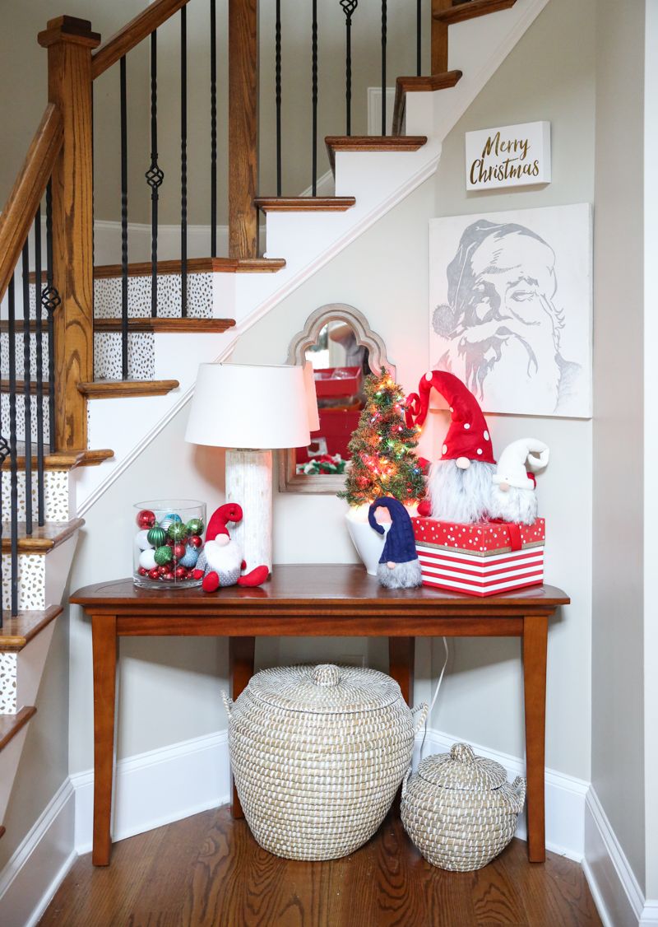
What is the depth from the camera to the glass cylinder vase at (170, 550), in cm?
240.2
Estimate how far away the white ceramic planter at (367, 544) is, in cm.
253.9
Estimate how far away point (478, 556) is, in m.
2.39
